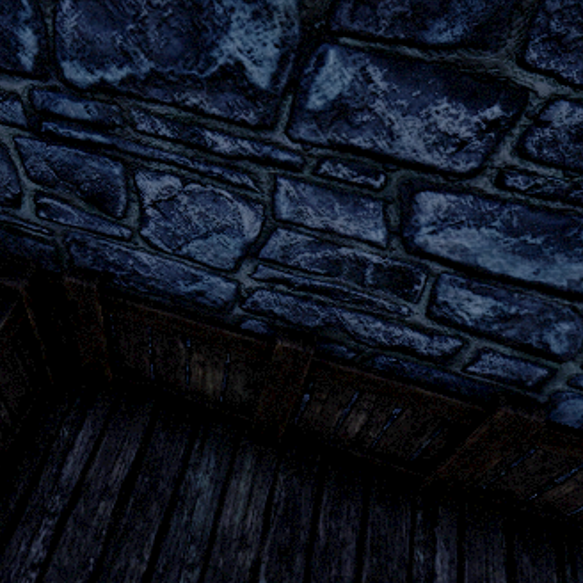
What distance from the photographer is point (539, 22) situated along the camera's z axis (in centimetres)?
133

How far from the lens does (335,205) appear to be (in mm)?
1918

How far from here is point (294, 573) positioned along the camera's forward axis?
313cm

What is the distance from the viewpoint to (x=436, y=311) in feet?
7.43

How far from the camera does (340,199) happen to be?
1.89 m

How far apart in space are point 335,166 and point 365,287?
60cm

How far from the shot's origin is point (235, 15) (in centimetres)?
142

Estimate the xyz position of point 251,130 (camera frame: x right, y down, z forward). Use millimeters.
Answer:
(-127, -508, 1725)

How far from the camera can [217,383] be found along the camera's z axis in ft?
10.3

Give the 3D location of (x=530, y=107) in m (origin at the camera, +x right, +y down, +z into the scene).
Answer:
(0.60, -0.48, 1.51)

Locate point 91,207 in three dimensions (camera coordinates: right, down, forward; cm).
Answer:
(-81, -35, 218)

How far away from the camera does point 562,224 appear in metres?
1.81

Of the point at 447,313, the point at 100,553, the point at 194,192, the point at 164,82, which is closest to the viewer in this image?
the point at 164,82

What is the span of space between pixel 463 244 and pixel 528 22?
77cm

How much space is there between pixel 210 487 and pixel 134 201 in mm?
1818

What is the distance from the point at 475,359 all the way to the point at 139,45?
1762mm

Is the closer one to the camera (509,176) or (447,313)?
(509,176)

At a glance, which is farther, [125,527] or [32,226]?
[125,527]

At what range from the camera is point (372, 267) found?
2135 millimetres

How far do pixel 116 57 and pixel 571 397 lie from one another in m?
2.15

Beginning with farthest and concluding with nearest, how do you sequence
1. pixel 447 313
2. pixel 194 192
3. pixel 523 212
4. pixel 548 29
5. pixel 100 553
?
pixel 100 553 > pixel 447 313 > pixel 194 192 > pixel 523 212 > pixel 548 29

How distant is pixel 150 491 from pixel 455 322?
191 centimetres

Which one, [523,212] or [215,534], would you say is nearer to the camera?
[523,212]
